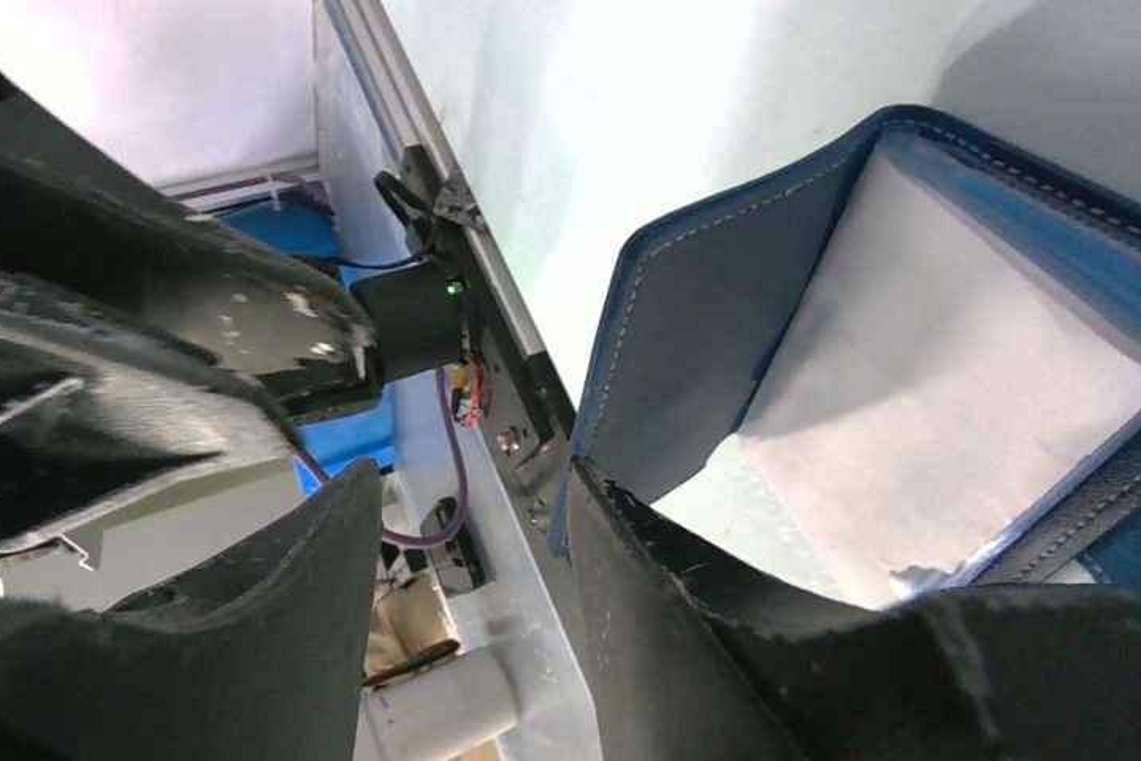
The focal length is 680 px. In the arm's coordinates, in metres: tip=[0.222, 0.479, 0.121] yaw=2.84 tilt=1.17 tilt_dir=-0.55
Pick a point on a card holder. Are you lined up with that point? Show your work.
Card holder: pixel (715, 268)
Where the gripper would land if it went straight down: (634, 412)
Offset right in the picture ≈ 0.006 m
Offset up in the picture ≈ 0.040 m
Picture right, in the arm's axes = (cos(yaw), sin(yaw)) = (cos(2.84), sin(2.84)) = (-0.955, 0.297)
Picture up, in the arm's axes = (-sin(yaw), cos(yaw)) = (-0.297, -0.955)
Move = offset right × picture right + offset up × picture up = 0.006 × (-0.955, 0.297) + 0.040 × (-0.297, -0.955) = (-0.018, -0.036) m
Goal = tip + move = (0.222, 0.479) + (-0.018, -0.036) = (0.204, 0.443) m
Distance to move = √((-0.018)² + (-0.036)²) = 0.040 m
Lined up (within 0.02 m)? 0.040 ≥ 0.02, so no
